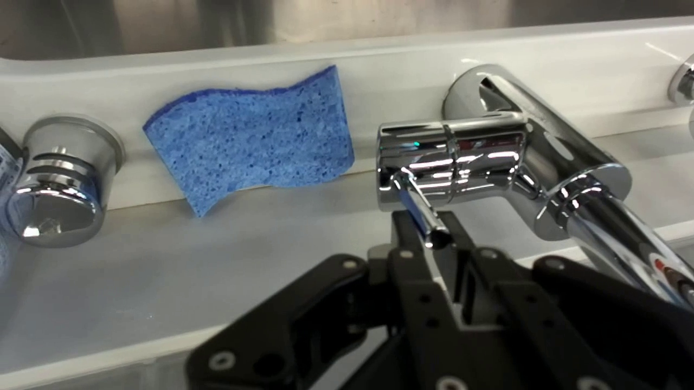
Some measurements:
A robot computes the horizontal offset from the chrome knob to the round side valve in image pixels, with x increasing rightward. Is that offset negative or positive? Answer: positive
After a left-right mirror of this image, would the chrome knob sit in the right or left half? Answer: right
Two claims: the blue sponge is to the left of the round side valve, or the blue sponge is to the right of the round side valve, from the camera's view. Which direction appears in the false claim: left or right? Answer: right
With the photo rotated by two full turns, is the blue sponge to the right or left of the thin lever handle? Answer: left
